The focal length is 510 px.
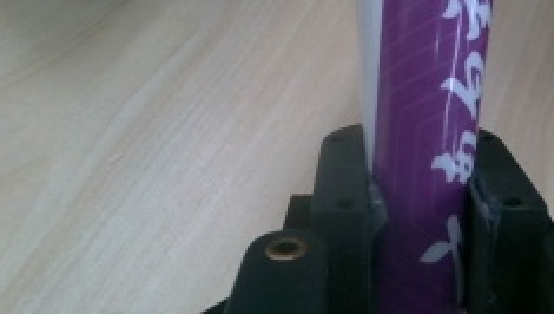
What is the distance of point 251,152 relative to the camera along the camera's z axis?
0.612ft

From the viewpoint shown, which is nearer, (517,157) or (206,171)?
(206,171)

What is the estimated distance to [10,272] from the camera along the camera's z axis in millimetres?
160

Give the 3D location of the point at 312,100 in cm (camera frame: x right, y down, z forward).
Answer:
(1.4, -2.2, 20.0)

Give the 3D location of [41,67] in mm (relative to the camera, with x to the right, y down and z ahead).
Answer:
(-80, -31, 190)

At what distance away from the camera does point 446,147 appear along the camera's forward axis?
70 millimetres

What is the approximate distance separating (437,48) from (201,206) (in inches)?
4.80

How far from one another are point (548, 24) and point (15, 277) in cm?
24.8

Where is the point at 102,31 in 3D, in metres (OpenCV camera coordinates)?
(-0.063, -0.046, 0.199)

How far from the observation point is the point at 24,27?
0.642 ft

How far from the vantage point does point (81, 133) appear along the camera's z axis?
181 millimetres

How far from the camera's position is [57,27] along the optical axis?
0.20 meters

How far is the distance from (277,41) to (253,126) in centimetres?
4.1

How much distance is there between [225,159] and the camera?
184 mm

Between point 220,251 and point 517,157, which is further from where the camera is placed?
point 517,157

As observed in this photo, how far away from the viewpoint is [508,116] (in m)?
0.21

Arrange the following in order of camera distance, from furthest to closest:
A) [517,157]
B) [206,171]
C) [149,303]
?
[517,157] → [206,171] → [149,303]

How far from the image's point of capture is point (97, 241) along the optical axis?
16.7cm

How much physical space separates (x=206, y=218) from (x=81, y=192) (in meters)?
0.04

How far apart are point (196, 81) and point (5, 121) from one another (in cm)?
6.2

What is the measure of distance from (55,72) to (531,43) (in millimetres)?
207

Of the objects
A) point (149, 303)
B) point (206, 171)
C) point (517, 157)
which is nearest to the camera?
point (149, 303)
